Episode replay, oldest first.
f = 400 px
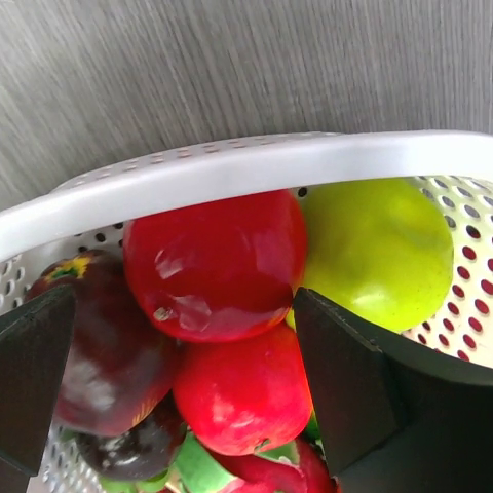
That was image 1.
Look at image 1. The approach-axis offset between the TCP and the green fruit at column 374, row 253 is 1.5 centimeters.
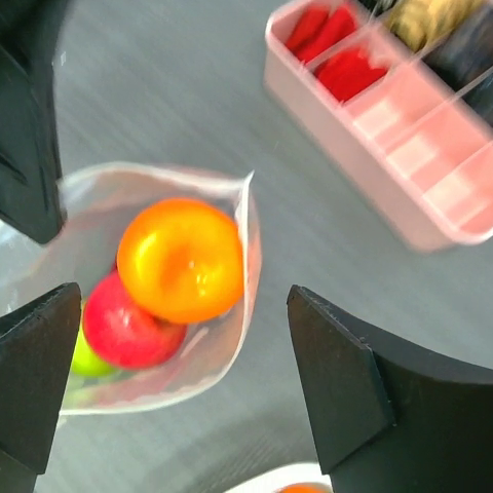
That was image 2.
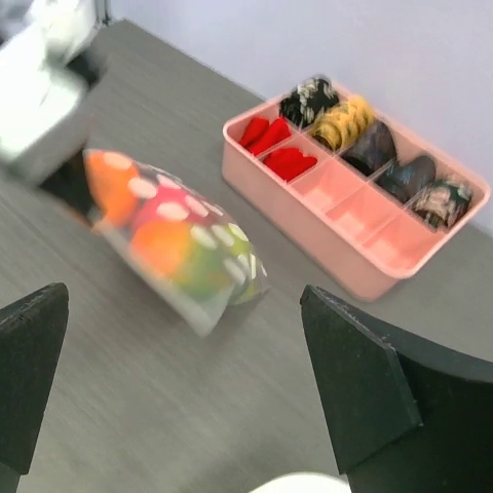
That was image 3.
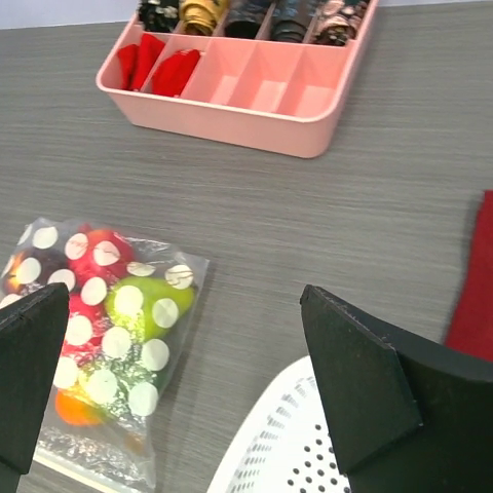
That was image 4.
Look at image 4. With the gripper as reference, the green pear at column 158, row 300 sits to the left.
